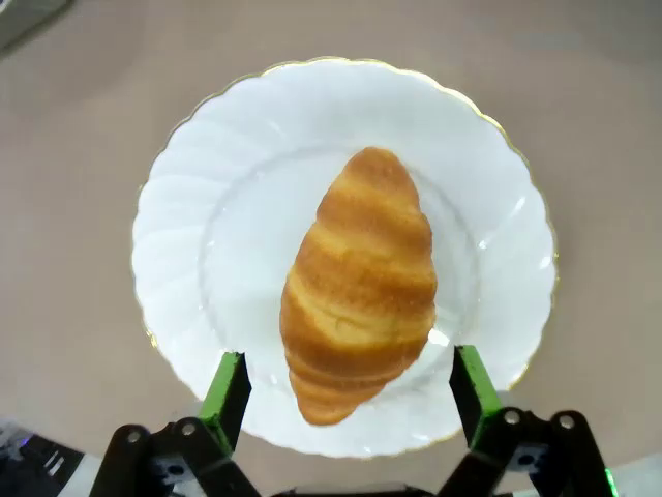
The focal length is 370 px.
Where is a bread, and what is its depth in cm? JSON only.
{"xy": [357, 304], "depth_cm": 14.2}
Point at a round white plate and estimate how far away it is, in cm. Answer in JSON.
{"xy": [242, 175], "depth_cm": 16.9}
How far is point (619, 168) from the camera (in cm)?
14.9
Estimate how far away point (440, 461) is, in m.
0.230
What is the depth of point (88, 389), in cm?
25.8
